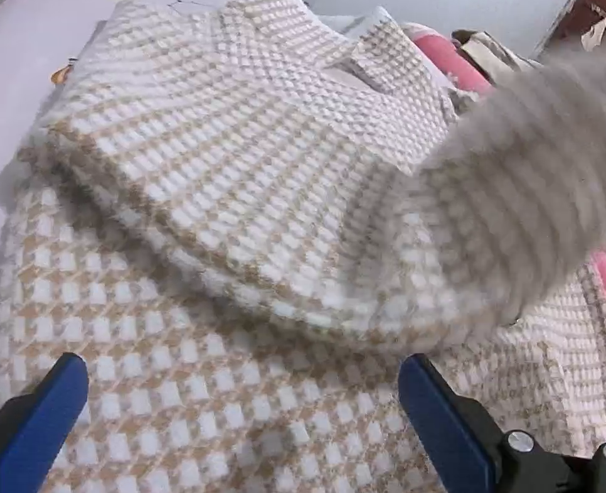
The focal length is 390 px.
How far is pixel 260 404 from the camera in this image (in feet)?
0.395

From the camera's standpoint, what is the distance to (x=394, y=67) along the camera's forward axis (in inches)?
14.32

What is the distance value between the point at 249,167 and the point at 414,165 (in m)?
0.144

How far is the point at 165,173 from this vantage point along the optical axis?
5.19 inches

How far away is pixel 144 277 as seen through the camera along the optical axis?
0.417 ft

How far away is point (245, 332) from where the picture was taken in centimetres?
13.4

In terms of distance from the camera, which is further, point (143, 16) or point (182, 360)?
point (143, 16)

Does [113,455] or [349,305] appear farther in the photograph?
[349,305]

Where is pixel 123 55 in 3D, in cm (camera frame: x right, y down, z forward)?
(-9.0, -10.1, 16.7)

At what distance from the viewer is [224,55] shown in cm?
23.9

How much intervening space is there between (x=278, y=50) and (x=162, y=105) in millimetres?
166

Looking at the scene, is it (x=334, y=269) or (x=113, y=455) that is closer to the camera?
(x=113, y=455)

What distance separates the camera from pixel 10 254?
10.6 centimetres

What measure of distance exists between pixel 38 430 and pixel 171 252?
73mm

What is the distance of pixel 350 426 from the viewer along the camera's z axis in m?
0.129

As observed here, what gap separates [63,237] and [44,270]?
16 mm

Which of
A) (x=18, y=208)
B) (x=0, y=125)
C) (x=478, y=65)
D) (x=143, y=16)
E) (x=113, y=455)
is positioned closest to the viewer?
(x=113, y=455)

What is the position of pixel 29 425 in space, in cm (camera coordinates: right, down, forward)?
(-5.4, 3.7, 5.8)

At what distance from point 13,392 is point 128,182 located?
78mm

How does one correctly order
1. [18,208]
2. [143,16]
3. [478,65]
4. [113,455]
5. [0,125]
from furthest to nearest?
[478,65] > [143,16] > [0,125] > [18,208] > [113,455]

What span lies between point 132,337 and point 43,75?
17.1cm

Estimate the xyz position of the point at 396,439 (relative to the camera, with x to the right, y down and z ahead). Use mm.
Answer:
(39, 73, 134)

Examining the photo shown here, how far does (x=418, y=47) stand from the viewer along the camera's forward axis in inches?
21.40
